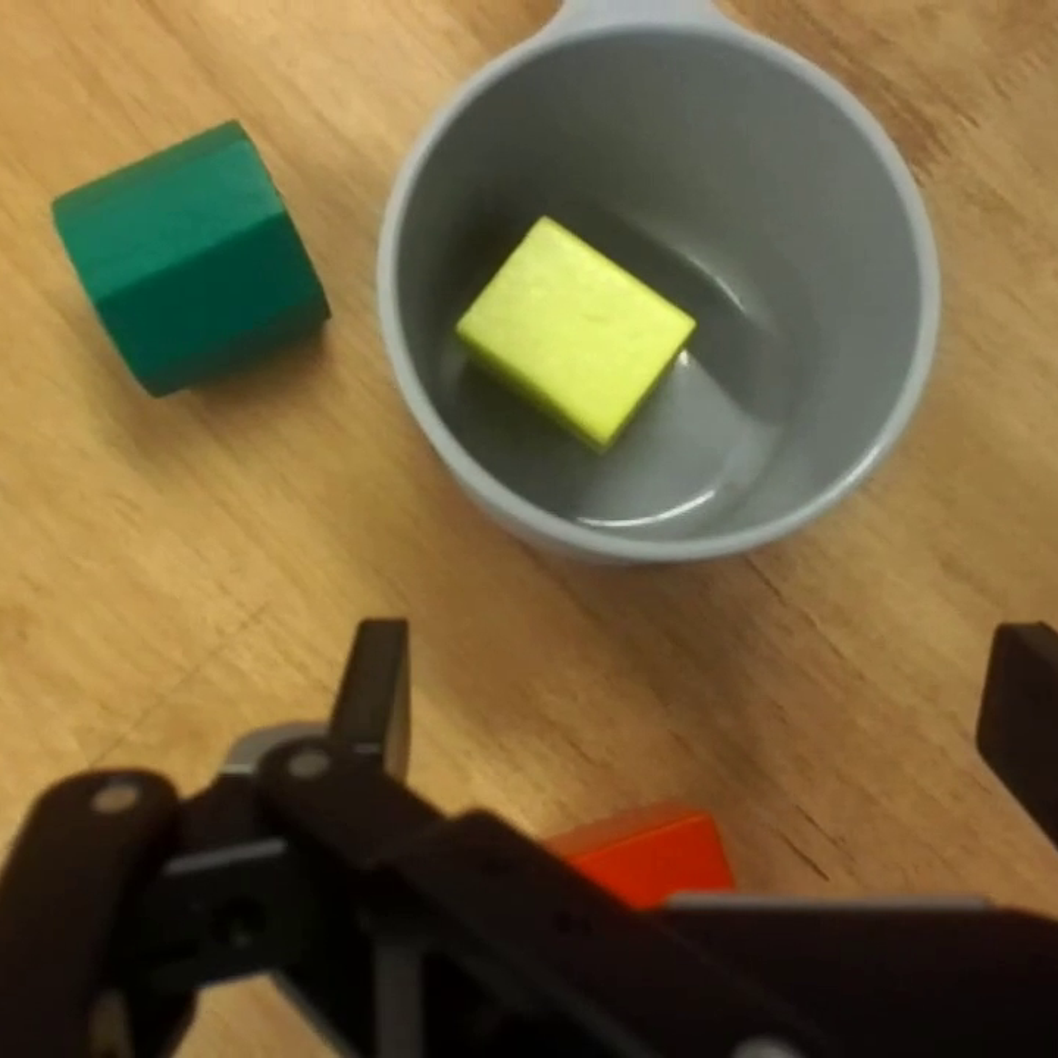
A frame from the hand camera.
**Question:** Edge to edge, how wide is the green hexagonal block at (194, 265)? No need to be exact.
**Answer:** It measures about 36 mm.

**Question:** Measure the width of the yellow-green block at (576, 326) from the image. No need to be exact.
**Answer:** Close to 34 mm.

